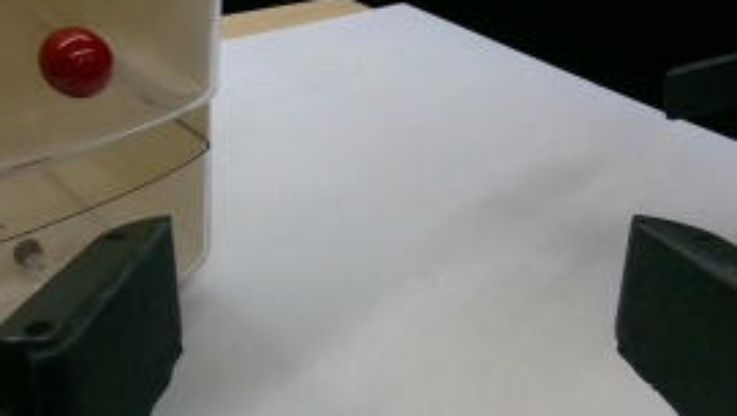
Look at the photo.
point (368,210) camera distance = 35.4cm
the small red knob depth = 13.9cm
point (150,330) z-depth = 8.2cm
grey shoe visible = False
